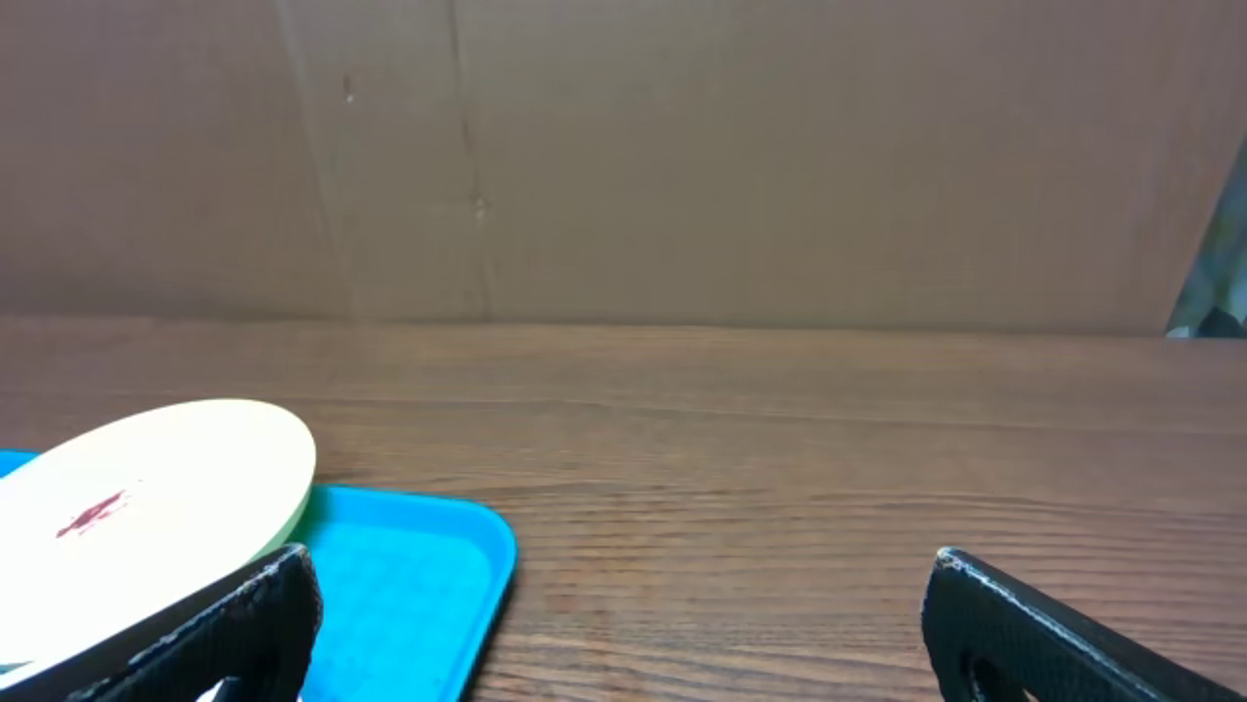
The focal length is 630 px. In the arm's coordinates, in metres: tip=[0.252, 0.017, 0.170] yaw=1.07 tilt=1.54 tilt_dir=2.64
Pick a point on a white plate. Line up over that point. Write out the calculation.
White plate: pixel (158, 500)
Going straight down, the gripper lands: below the image
Offset right in the image: about -0.280 m
Offset up in the image: about 0.225 m
Image right, in the arm's axes = (cos(yaw), sin(yaw)) = (cos(1.07), sin(1.07)) = (0.480, 0.877)
Image up, in the arm's axes = (-sin(yaw), cos(yaw)) = (-0.877, 0.480)
Move = offset right * image right + offset up * image up = -0.280 * (0.480, 0.877) + 0.225 * (-0.877, 0.480) = (-0.332, -0.138) m
New position = tip + move = (0.252, 0.017) + (-0.332, -0.138) = (-0.080, -0.121) m
Length of the move = sqrt((-0.332)^2 + (-0.138)^2) = 0.360 m
Lined up before the move (within 0.02 m)? 0.360 >= 0.02, so no
